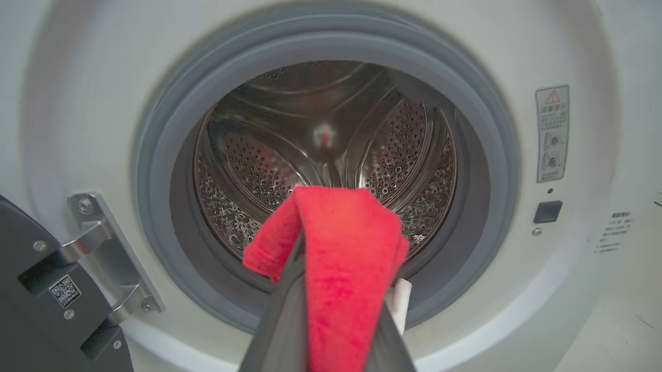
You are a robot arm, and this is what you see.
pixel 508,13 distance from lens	15 centimetres
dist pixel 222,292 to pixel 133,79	21 centimetres
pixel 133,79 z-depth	16 centimetres
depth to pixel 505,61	16 centimetres
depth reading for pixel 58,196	19 centimetres
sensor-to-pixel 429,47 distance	17 centimetres
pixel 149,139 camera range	19 centimetres
